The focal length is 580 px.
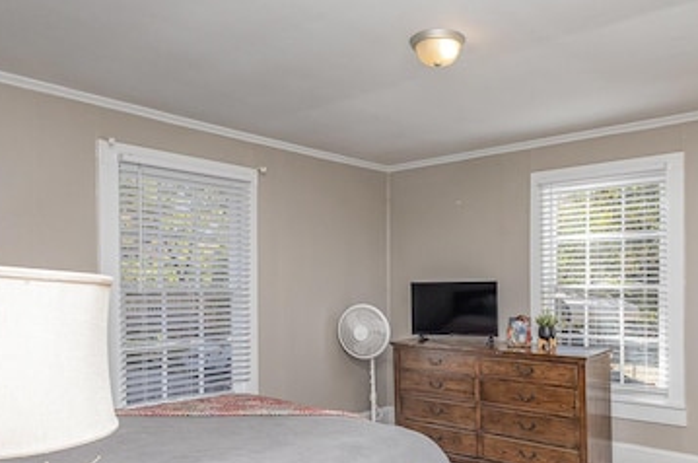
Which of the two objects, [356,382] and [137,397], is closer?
[137,397]

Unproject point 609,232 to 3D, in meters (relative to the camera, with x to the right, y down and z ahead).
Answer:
(1.91, 0.01, 4.09)

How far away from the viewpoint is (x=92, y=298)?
3.24 feet

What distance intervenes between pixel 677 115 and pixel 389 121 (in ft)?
6.27

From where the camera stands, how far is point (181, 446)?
89.1 inches

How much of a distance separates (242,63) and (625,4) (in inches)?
71.1

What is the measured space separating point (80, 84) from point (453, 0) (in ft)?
7.37

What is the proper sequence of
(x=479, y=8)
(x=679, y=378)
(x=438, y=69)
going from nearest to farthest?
(x=479, y=8)
(x=438, y=69)
(x=679, y=378)

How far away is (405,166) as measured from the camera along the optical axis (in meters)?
5.43

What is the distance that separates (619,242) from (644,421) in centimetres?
128

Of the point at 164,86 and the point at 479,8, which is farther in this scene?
the point at 164,86

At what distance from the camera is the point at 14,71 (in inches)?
132

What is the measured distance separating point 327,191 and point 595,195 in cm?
218

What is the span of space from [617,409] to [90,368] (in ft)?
12.8

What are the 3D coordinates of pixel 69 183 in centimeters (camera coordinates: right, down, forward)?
(-161, -26, 362)

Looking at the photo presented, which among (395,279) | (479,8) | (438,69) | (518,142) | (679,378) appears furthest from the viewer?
(395,279)

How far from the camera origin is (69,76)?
11.2 feet

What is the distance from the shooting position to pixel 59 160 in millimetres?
3601

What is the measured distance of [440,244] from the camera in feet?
16.8

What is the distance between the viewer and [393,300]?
17.9ft

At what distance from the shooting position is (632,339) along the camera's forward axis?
3931 millimetres

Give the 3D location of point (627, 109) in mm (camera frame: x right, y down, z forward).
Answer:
(1791, -774, 3656)
